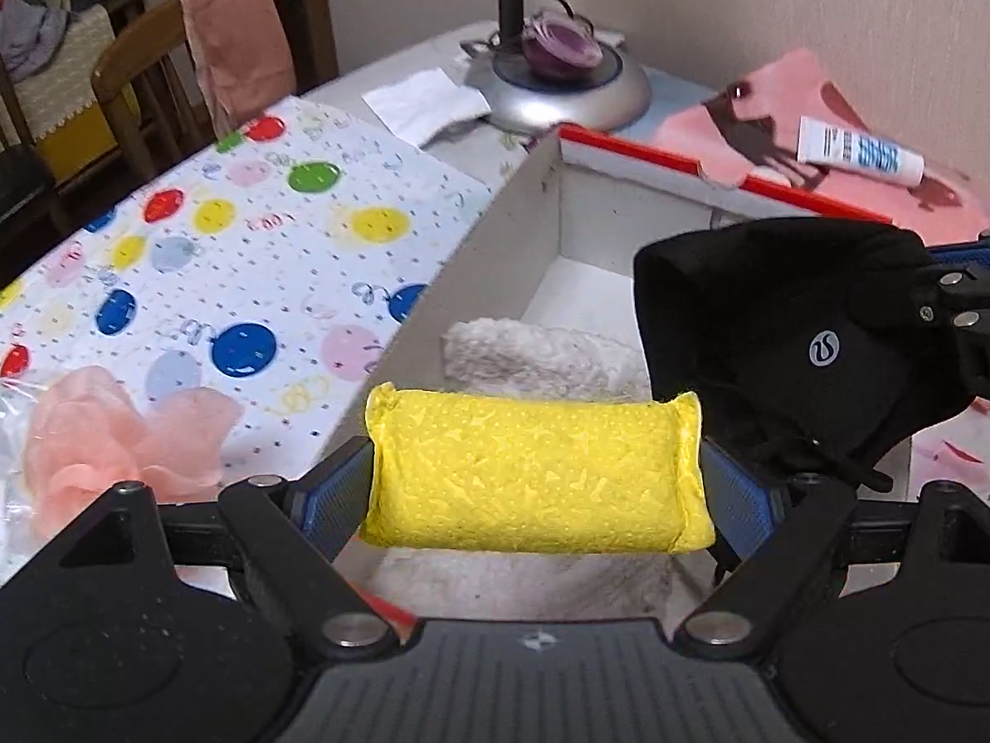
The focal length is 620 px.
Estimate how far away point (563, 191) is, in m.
0.381
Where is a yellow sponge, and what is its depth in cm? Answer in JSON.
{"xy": [467, 472], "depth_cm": 13.2}
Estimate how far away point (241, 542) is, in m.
0.073
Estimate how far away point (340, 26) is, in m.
0.983
